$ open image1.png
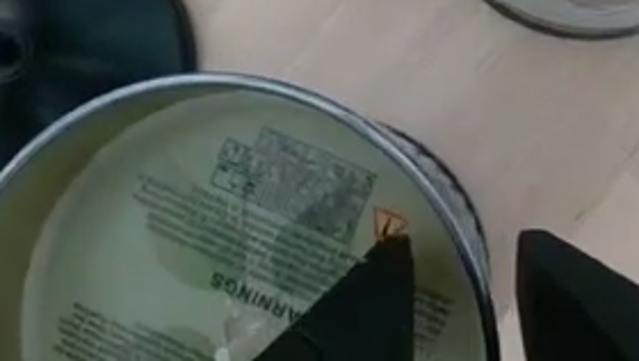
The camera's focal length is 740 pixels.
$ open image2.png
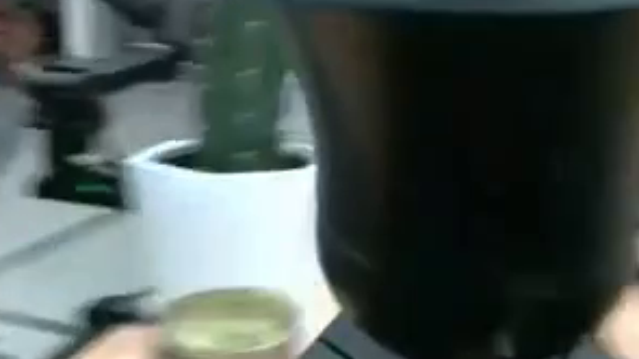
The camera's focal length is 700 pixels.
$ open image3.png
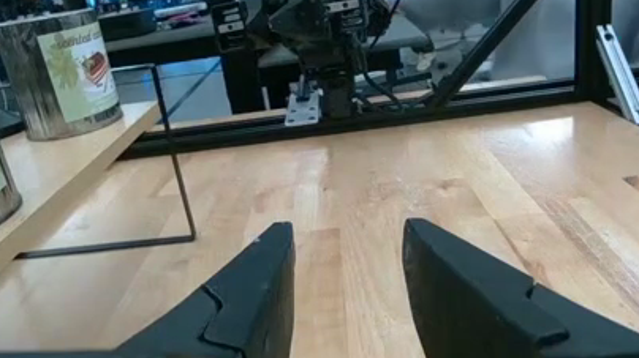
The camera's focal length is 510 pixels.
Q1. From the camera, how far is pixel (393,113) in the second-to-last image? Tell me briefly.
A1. Roughly 0.06 m from the viewpoint.

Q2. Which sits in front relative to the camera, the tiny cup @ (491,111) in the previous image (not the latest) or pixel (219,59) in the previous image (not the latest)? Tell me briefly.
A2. The tiny cup @ (491,111) in the previous image (not the latest).

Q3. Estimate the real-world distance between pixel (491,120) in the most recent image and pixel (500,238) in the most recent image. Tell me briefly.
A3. roughly 0.32 m

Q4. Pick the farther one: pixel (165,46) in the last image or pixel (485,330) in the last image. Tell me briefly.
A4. Probably pixel (165,46) in the last image.

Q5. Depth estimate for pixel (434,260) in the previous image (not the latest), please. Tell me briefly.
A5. Depth: 0.07 m.

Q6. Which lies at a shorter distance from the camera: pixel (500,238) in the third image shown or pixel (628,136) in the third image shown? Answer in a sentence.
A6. Pixel (500,238) in the third image shown is closer to the camera.

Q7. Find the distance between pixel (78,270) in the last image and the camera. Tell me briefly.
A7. 0.49 m.

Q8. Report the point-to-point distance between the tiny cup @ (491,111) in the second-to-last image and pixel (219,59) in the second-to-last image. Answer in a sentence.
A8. It's about 0.43 m.

